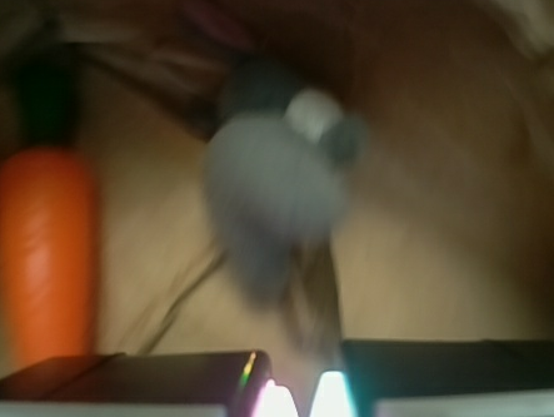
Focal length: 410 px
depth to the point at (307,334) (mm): 143
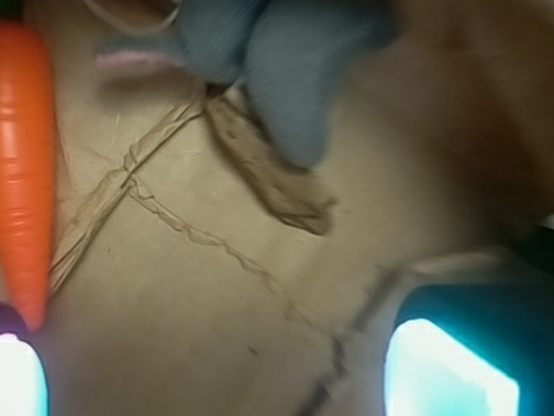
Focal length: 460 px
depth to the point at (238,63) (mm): 142
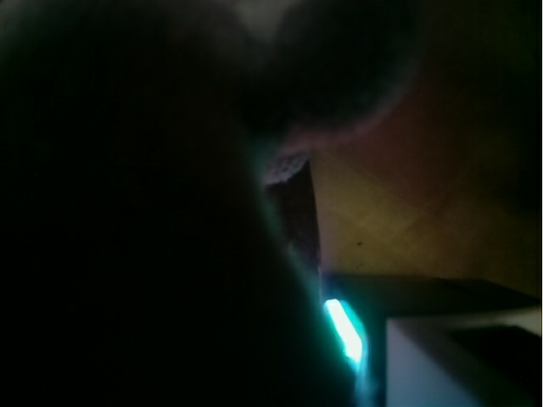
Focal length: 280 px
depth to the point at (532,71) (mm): 72
